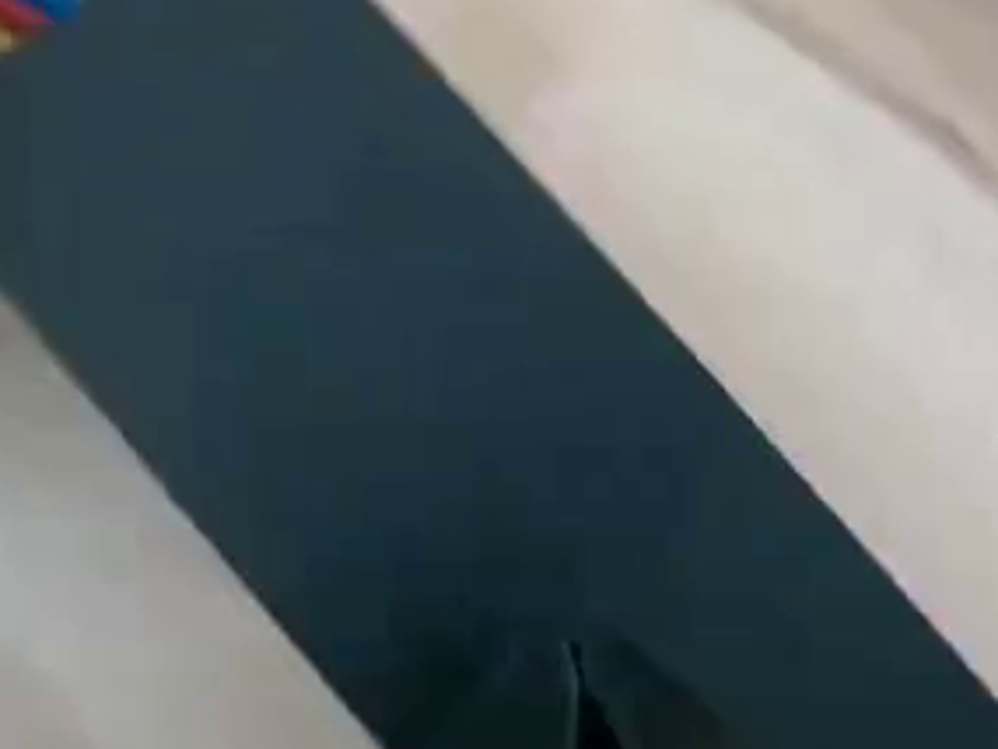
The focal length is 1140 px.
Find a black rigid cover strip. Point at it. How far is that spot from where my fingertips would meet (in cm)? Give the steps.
Where the fingertips would meet: pixel (578, 684), depth ≈ 10.9 cm
Black rigid cover strip: pixel (397, 386), depth ≈ 11.0 cm
Ahead = object depth - fingertip depth = 11.0 - 10.9 = 0.1 cm
Right of the fingertips ≈ -1.7 cm
Down from the fingertips ≈ -2.9 cm
Distance = √(ahead² + right² + down²) = √(0.1² + (-1.7)² + (-2.9)²) = 3.4 cm
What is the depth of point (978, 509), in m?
0.172
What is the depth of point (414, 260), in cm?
11.3
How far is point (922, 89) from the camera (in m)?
0.188
